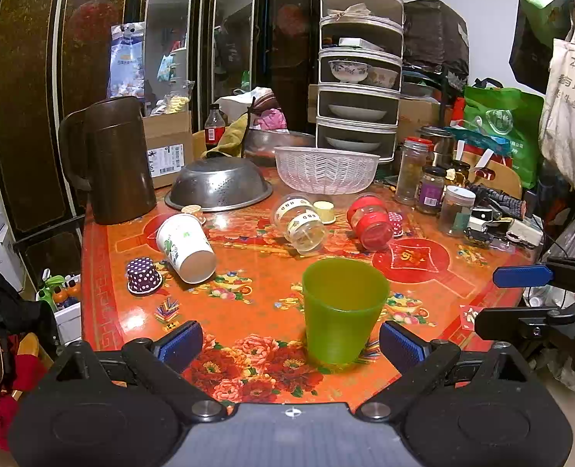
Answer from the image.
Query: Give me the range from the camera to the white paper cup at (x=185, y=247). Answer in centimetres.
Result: 34.0 centimetres.
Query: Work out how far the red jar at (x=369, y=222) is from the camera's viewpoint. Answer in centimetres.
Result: 42.2 centimetres.
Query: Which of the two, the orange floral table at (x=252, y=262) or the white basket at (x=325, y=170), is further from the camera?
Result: The white basket.
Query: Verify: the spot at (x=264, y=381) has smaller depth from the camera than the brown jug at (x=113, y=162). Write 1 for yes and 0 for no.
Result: 1
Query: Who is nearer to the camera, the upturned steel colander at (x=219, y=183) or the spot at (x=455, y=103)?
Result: The upturned steel colander at (x=219, y=183).
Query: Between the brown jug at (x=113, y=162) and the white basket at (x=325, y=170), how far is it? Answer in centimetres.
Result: 43.2 centimetres.
